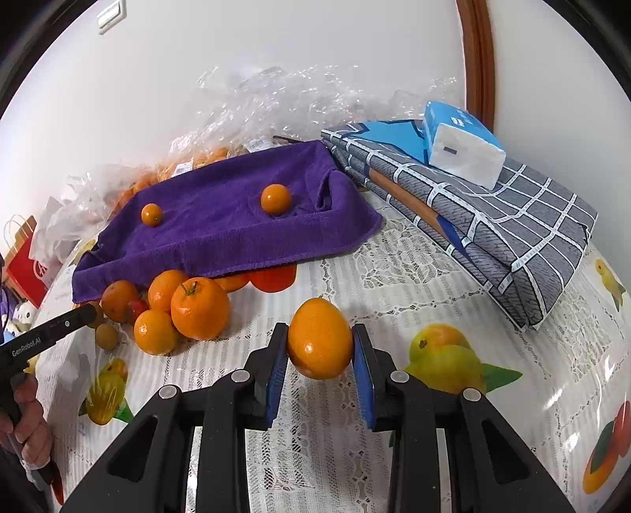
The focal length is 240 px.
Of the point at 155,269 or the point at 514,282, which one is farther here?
the point at 155,269

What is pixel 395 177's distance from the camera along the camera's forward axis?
0.197 meters

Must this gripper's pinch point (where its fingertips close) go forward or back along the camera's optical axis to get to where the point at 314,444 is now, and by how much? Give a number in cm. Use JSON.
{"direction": "back", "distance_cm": 3.2}

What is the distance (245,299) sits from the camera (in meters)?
0.174

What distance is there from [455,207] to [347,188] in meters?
0.092

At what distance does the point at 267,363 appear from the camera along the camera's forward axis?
0.085 metres

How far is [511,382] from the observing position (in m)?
0.096

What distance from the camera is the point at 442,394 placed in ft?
0.230

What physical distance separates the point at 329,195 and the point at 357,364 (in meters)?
0.160

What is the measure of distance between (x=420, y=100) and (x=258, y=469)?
0.587 m

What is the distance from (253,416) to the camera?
0.064m

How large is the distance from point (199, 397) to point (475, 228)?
0.179 meters

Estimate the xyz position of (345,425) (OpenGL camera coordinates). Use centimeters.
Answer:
(1.3, -7.9, -10.3)

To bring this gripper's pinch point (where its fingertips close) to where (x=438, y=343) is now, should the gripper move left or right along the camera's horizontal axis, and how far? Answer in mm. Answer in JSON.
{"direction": "right", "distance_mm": 69}

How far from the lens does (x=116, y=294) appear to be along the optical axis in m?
0.158

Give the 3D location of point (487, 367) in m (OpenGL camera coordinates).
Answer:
(0.098, -0.057, -0.109)

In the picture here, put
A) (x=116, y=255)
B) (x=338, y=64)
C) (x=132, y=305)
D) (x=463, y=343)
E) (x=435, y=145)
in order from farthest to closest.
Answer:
(x=338, y=64), (x=116, y=255), (x=435, y=145), (x=132, y=305), (x=463, y=343)

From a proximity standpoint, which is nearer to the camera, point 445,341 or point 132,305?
point 445,341

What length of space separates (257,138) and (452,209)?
0.340m

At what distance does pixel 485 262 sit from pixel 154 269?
26.1 cm

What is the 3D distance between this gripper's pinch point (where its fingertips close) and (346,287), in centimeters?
4.9

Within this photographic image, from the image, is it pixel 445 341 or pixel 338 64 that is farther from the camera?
pixel 338 64

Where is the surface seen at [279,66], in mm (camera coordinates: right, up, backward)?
(-79, 397, -349)

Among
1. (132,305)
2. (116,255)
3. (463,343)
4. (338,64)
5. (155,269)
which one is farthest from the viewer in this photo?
(338,64)

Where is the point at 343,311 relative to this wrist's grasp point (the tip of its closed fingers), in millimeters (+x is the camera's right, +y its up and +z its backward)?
(14, 9, -26)

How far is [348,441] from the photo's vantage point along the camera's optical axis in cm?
9.7

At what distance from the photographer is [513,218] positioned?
169 millimetres
